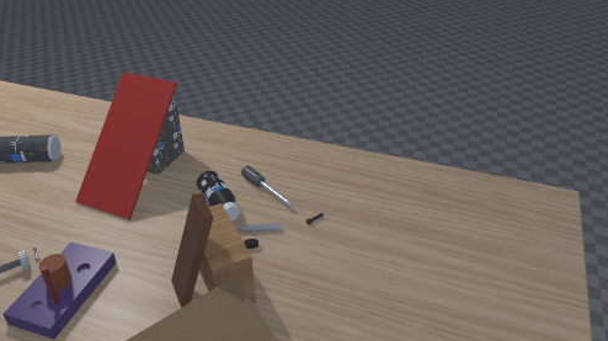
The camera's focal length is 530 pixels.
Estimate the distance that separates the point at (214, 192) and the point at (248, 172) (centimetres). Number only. 9.8
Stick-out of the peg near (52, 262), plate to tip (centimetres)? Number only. 3.8
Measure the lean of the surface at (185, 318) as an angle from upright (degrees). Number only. 81
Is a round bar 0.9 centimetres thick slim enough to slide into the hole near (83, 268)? Yes.
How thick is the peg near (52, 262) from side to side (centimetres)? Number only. 3.5
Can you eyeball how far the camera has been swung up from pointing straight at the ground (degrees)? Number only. 54
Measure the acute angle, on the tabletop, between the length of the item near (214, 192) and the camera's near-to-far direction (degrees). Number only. 30
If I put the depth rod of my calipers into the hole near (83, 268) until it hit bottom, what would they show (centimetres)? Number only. 0.6
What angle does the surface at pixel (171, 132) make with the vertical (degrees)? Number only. 0
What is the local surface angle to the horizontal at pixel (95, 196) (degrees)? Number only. 43
